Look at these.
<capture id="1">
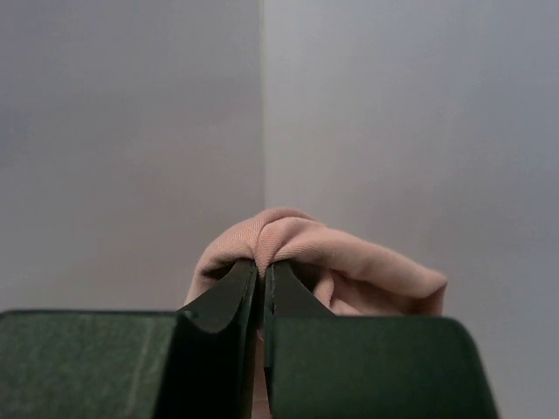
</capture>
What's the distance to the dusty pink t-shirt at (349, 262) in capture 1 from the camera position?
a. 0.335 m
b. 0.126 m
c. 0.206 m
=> b.
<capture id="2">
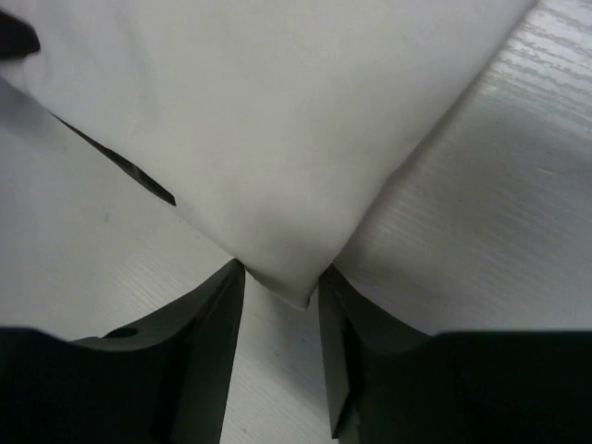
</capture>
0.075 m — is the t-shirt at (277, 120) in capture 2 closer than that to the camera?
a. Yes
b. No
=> b.
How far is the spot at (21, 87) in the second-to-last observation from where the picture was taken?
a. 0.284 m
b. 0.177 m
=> a.
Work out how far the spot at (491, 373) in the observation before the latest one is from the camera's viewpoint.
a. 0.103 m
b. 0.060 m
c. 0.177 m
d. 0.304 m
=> d.
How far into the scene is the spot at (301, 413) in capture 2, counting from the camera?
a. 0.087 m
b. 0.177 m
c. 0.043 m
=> b.
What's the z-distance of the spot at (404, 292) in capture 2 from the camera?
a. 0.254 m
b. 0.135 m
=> b.
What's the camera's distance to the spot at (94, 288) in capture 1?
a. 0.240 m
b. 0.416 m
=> b.
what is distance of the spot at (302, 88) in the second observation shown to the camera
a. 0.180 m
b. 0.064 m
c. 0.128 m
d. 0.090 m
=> c.
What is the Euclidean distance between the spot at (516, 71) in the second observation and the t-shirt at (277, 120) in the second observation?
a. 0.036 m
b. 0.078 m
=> b.
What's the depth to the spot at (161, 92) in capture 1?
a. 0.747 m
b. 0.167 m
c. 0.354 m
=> c.
